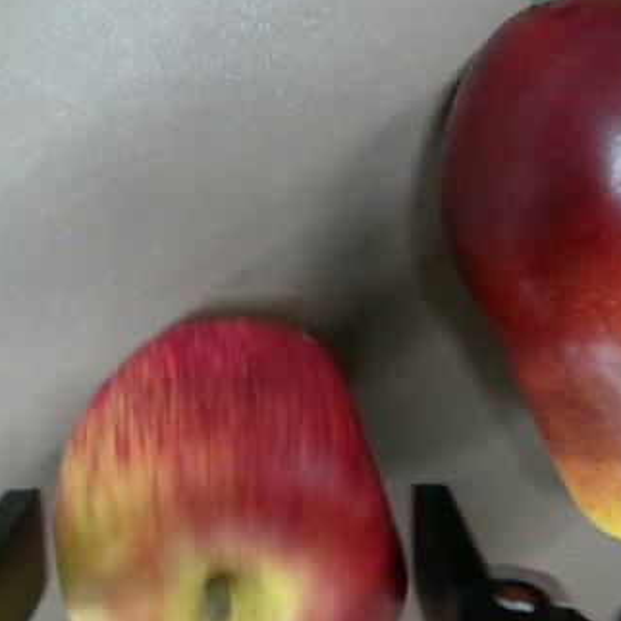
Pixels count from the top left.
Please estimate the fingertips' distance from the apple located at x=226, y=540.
approx 4.2 centimeters
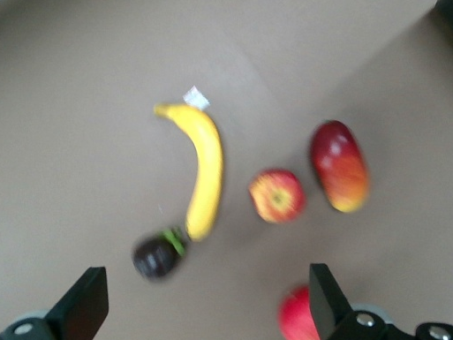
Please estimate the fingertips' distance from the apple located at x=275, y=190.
approx 27.0 centimeters
